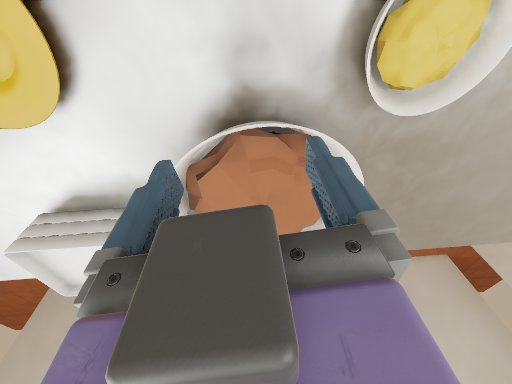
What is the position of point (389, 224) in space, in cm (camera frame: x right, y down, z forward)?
(5.1, 1.2, 8.2)

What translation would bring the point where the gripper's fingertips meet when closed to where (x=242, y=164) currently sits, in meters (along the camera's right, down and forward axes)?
(-0.007, -0.018, 0.136)

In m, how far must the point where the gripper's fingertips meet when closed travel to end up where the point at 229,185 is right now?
0.154

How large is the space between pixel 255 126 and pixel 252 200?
0.123 metres

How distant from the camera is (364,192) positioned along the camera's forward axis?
0.098 metres

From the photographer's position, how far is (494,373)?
5.459ft

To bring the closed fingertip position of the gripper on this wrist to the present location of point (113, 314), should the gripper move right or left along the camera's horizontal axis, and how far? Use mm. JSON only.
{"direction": "left", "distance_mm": 30}

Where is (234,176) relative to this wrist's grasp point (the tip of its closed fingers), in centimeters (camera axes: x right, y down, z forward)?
(-1.9, -0.2, 14.1)

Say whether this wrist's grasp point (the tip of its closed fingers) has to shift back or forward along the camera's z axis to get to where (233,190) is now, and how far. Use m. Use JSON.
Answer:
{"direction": "forward", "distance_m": 0.157}

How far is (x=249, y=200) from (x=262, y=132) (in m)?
0.101

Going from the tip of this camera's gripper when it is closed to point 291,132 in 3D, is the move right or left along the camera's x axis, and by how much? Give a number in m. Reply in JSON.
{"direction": "right", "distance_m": 0.062}

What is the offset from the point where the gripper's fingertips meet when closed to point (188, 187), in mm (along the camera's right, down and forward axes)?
(-96, 13, 182)

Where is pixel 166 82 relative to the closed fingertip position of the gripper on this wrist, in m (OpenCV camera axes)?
(-0.106, -0.123, 0.123)

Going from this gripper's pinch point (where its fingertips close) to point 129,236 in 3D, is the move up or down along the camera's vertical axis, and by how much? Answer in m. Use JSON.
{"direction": "down", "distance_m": 0.041}

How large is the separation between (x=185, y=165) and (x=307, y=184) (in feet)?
0.586

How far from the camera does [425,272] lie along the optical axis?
7.505ft

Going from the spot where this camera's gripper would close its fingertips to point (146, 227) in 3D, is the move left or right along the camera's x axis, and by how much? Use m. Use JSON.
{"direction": "left", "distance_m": 0.042}

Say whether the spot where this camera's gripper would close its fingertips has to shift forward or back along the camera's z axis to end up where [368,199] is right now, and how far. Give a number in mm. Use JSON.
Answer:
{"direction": "back", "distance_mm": 62}

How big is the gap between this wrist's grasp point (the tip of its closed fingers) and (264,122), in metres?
0.115

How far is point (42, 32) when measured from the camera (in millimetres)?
238
